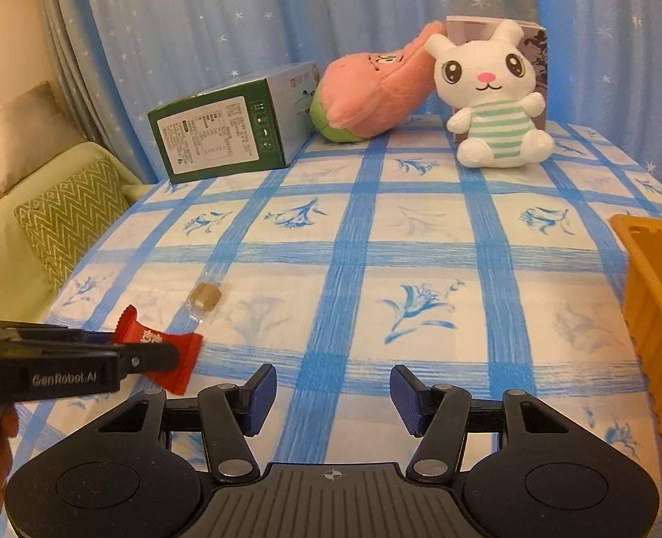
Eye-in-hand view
When you look at this photo, can you tell me which of the two, the spot at pixel <100, 121> or the spot at pixel <495, 535>, is positioned farther away from the camera that took it?
[A] the spot at pixel <100, 121>
[B] the spot at pixel <495, 535>
Answer:
[A] the spot at pixel <100, 121>
Which object has the greater depth, the spot at pixel <277, 260> or the spot at pixel <302, 100>?
[A] the spot at pixel <302, 100>
[B] the spot at pixel <277, 260>
Answer:
[A] the spot at pixel <302, 100>
Looking at this photo, what's the depth of the spot at pixel <227, 180>?
[A] 865 millimeters
[B] 441 millimeters
Answer:
[B] 441 millimeters
The spot at pixel <272, 300> closer than 120 millimeters to the lens?
[A] Yes
[B] No
Answer:
[B] No
Range to the spot at pixel <135, 282>?
[A] 1231 millimeters
[B] 770 millimeters
[C] 481 millimeters
[D] 301 millimeters
Answer:
[D] 301 millimeters
Could you work out the distance between the spot at pixel <227, 180> and the spot at pixel <135, 282>?
[A] 746 millimeters
[B] 389 millimeters
[C] 202 millimeters
[D] 1433 millimeters
Answer:
[C] 202 millimeters
